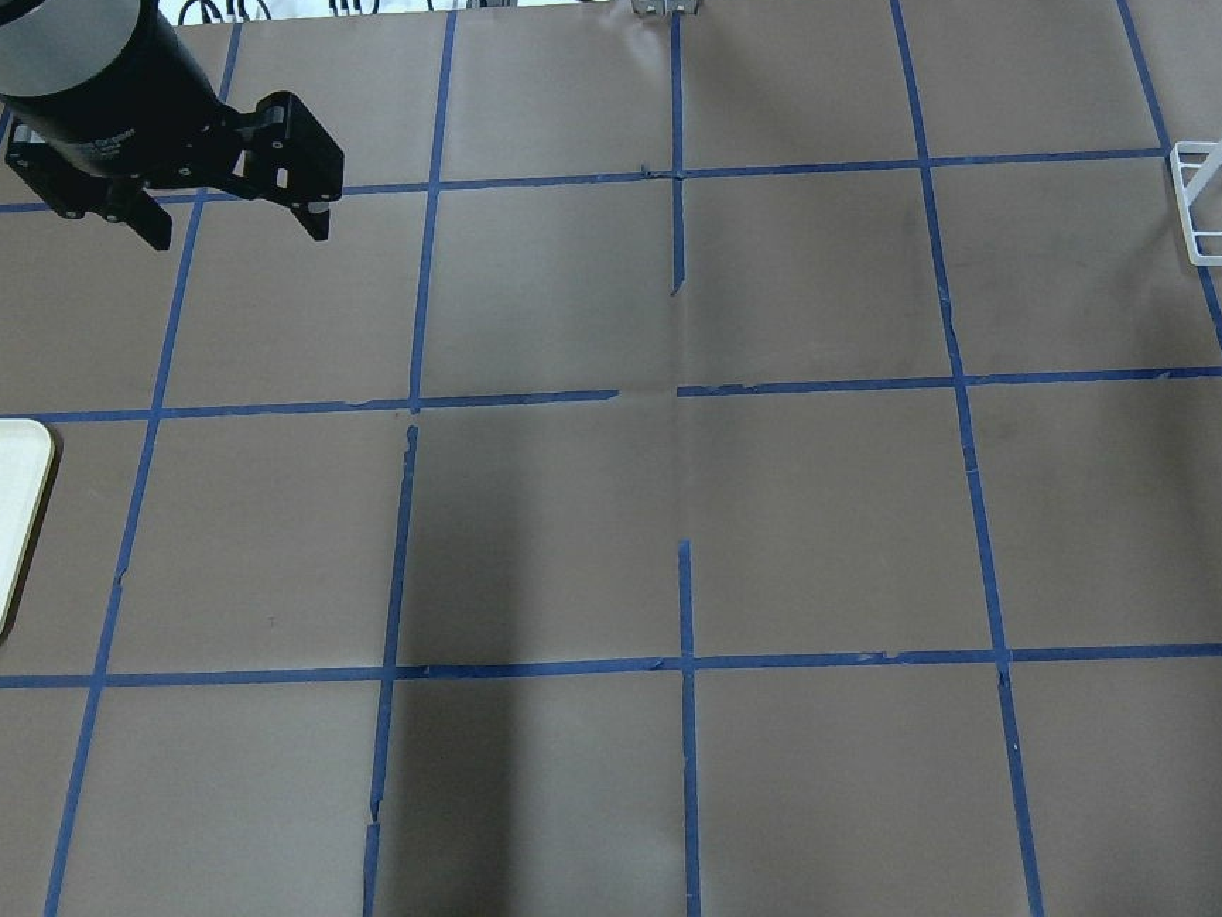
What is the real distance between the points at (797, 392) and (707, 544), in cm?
16.0
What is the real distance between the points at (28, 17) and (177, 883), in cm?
64.4
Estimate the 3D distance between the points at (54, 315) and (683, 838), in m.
0.759
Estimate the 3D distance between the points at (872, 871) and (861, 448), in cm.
33.1
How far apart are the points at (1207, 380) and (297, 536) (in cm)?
80.1
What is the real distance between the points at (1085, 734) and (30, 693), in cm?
83.6
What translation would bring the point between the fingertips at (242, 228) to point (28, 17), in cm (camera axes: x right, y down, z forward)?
1.1, -3.8, -20.8
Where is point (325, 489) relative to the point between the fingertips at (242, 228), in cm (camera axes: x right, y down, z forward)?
-5.5, 17.4, 30.2
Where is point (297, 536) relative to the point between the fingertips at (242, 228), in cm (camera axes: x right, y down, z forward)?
-7.2, 21.3, 28.3
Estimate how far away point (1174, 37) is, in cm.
102.1
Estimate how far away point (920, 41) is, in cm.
103.8
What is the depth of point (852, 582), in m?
0.803
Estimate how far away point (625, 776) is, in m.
0.751
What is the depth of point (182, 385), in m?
0.912
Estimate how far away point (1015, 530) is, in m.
0.817
